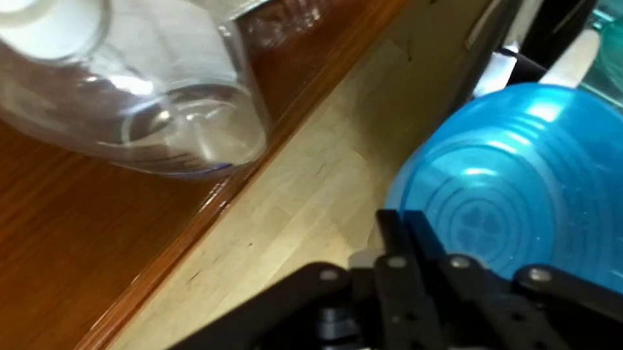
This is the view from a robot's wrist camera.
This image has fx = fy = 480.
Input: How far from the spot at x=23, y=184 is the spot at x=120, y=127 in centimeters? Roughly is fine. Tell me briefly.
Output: Estimated: 13 cm.
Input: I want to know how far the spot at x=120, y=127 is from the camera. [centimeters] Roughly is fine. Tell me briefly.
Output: That's 26 cm.
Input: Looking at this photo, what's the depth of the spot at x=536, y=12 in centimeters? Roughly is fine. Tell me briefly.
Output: Its depth is about 34 cm.
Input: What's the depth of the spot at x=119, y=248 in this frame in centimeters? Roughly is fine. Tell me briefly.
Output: It's 34 cm away.
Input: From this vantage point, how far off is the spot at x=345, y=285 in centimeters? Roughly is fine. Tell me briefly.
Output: The spot at x=345, y=285 sits about 12 cm away.
